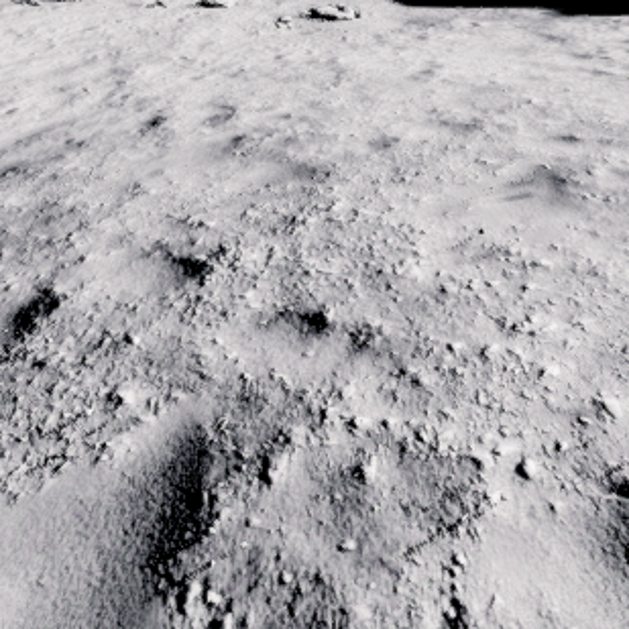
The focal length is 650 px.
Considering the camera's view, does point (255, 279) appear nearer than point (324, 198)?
Yes

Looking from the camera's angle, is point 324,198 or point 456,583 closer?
point 456,583

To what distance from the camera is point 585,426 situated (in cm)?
278

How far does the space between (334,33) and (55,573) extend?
1734 centimetres

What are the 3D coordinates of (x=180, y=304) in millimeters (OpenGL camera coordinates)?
(-844, 83, -4507)

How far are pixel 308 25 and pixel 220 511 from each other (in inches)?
764

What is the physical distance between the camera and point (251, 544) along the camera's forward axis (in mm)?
2715

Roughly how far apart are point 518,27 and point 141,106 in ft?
38.1

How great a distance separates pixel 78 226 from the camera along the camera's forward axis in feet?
20.3

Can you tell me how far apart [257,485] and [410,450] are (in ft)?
2.22

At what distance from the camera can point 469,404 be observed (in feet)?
10.1

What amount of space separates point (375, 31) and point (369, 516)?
1762 cm

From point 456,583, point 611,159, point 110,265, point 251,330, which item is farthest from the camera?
point 611,159

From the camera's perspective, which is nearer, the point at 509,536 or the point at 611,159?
the point at 509,536

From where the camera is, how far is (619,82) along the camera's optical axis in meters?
8.72

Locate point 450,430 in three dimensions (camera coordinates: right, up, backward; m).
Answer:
(0.64, -0.53, -2.96)

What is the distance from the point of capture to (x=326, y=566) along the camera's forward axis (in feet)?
8.32

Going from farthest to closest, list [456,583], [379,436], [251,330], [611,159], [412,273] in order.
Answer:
[611,159] > [412,273] > [251,330] > [379,436] > [456,583]

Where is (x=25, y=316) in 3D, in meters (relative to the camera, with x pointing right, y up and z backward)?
(-1.89, 0.01, -4.81)

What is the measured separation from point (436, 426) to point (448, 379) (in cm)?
34

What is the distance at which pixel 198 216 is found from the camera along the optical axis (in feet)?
19.4

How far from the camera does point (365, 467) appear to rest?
2.91 meters

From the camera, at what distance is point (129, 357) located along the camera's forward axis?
161 inches
